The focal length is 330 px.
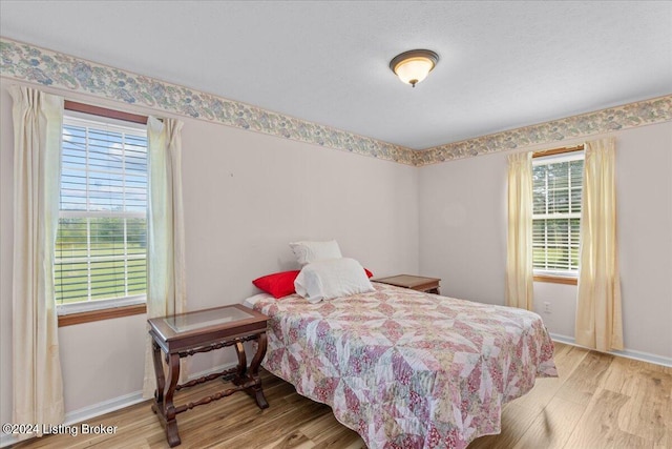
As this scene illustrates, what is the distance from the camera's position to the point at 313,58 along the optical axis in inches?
89.4

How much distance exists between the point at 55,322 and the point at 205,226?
1.17 meters

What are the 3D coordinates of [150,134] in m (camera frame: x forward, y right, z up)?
(2.53, -1.43, 0.70)

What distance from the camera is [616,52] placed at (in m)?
2.19

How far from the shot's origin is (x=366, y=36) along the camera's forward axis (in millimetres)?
2004

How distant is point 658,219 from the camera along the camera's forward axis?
9.87 ft

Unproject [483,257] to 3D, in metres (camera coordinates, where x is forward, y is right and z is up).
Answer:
(4.24, 1.91, -0.42)

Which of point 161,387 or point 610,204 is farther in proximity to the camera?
point 610,204

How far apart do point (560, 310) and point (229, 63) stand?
4.05 m

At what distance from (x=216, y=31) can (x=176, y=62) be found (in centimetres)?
57

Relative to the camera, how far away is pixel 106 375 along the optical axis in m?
2.37

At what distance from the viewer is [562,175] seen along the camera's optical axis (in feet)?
12.0

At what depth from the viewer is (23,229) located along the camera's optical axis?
203 centimetres

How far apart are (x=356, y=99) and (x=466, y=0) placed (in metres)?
1.40

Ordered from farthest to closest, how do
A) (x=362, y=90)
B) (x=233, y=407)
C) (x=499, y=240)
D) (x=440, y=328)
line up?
1. (x=499, y=240)
2. (x=362, y=90)
3. (x=233, y=407)
4. (x=440, y=328)

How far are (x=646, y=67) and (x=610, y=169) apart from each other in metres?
1.08

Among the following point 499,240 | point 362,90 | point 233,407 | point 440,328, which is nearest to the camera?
point 440,328

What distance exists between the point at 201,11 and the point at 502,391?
2654 millimetres

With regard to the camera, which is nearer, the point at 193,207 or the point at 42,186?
the point at 42,186

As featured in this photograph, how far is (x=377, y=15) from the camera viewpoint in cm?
181

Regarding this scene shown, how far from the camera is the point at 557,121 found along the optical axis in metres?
3.57

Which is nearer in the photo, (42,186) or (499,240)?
(42,186)

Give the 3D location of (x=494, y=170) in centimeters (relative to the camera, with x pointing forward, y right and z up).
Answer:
(412, 199, 67)
